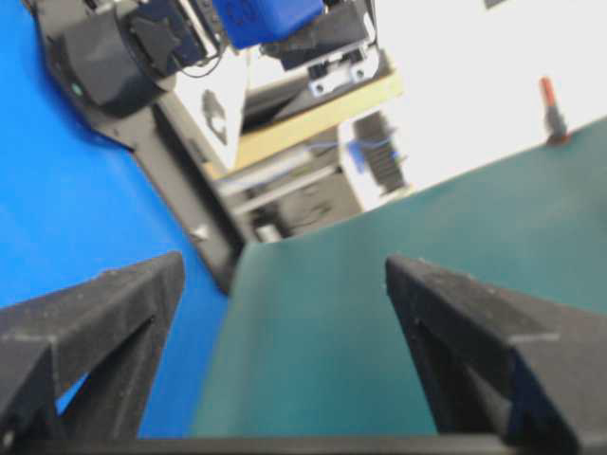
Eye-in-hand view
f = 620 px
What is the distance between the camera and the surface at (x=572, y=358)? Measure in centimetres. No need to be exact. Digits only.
8

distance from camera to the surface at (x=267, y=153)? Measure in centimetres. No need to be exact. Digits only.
247

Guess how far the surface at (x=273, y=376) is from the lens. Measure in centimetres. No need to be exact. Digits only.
73

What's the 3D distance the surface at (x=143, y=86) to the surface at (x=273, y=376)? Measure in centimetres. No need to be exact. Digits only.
37

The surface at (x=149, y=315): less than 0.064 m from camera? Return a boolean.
False

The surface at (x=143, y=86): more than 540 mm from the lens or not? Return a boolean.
True

